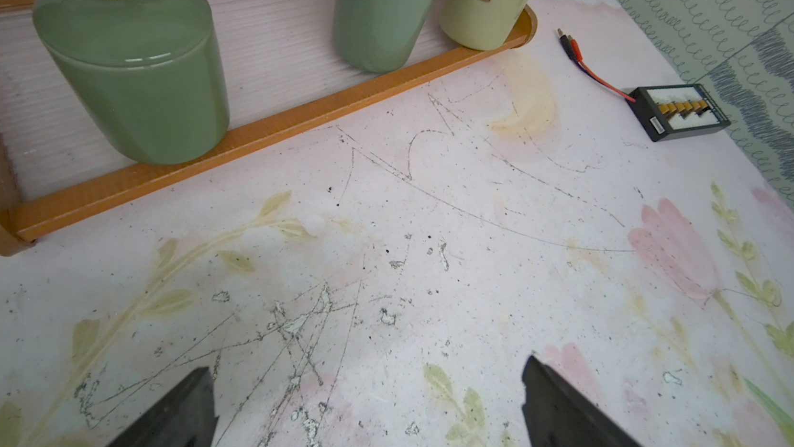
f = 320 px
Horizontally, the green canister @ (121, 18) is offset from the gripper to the left.
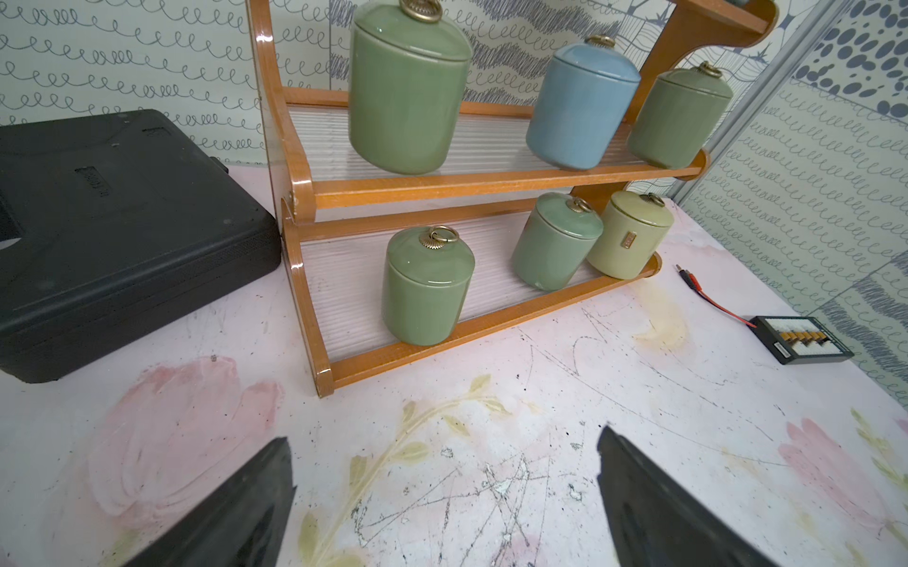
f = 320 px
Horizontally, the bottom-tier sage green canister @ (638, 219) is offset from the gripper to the right.
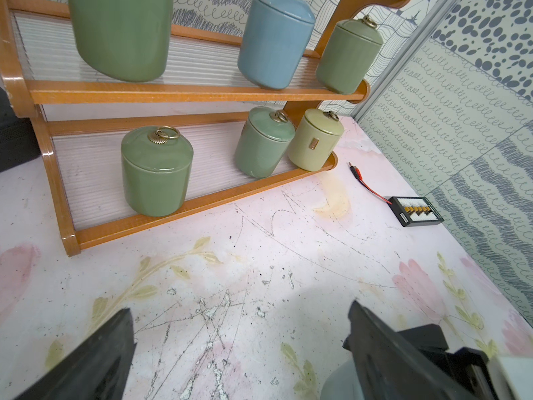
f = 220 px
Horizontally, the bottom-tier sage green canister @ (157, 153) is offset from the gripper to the left.
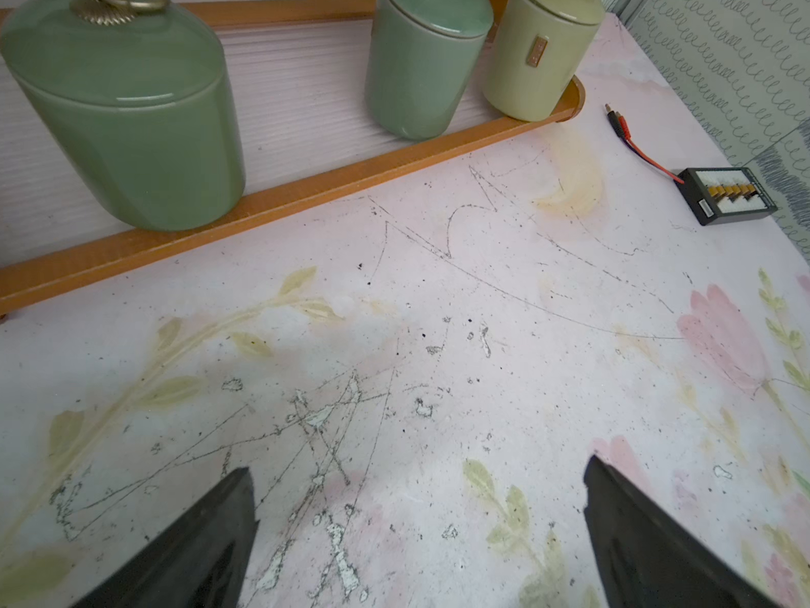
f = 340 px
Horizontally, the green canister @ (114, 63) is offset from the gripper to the left.
